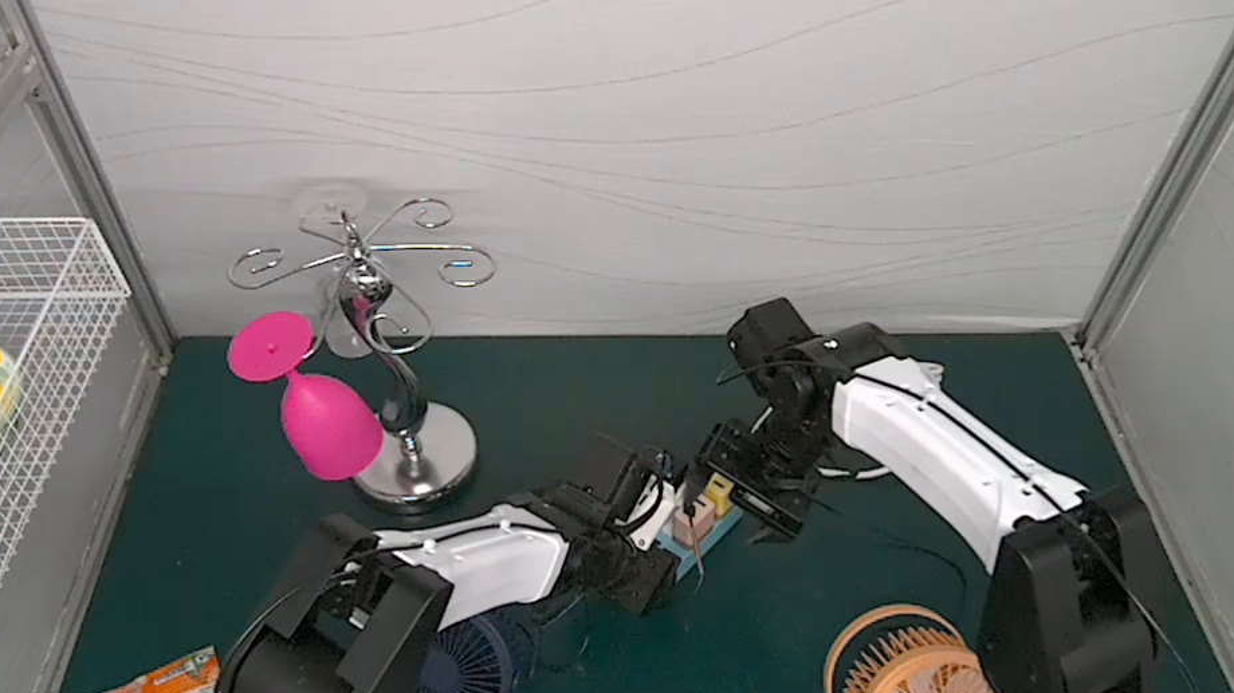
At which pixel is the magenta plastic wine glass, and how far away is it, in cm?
(331, 433), 93.5 cm
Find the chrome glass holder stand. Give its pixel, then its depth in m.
(425, 452), 1.119 m
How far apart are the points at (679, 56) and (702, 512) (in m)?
0.46
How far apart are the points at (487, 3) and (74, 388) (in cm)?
51.6
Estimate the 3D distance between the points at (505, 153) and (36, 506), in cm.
62.2
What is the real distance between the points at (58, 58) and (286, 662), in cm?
75.1
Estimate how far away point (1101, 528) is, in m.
0.59
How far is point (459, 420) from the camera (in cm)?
114.0
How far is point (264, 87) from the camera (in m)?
1.01
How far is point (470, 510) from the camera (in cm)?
109.7
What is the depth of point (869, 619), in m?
0.90
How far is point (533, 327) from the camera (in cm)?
123.9
